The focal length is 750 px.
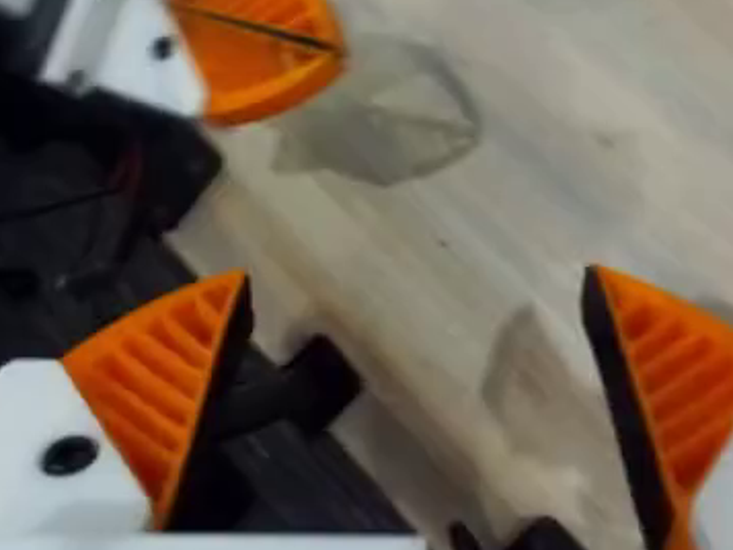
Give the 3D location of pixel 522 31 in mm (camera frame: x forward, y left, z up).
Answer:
(421, -89, 139)

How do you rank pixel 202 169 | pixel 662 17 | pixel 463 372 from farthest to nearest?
pixel 202 169
pixel 463 372
pixel 662 17

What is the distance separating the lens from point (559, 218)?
16.35 inches

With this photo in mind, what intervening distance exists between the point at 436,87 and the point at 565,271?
0.134m

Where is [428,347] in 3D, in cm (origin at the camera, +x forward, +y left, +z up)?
(44.8, -3.7, -4.3)

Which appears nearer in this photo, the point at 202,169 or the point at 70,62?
the point at 70,62

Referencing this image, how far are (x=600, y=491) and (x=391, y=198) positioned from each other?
206 millimetres

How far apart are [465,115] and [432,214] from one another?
0.201 feet

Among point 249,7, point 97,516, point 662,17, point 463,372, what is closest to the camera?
point 97,516

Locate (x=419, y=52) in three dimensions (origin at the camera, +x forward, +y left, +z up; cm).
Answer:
(44.7, -3.2, 13.5)

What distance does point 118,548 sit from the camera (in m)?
0.146

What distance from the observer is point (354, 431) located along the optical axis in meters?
0.469

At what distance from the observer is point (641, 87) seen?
39.5 centimetres

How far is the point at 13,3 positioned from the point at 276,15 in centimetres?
10.2

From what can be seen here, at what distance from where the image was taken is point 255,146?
0.495 m

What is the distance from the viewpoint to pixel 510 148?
42.6 cm

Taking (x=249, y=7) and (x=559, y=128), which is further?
(x=559, y=128)

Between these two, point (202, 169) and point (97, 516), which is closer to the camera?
point (97, 516)

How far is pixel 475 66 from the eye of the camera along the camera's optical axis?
0.433 metres

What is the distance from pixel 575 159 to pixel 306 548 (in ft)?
1.045

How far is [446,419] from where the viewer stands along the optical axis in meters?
0.445

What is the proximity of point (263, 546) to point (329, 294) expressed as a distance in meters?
0.333

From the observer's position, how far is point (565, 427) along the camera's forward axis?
1.367 feet
